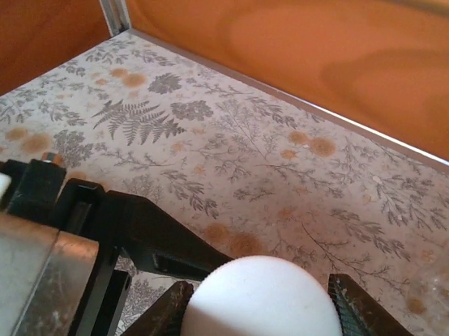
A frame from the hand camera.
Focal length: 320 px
(1) How far am I from the white cap @ (264,318), measured at the fingertips? In millimeters, please.
Solution: approximately 20 mm
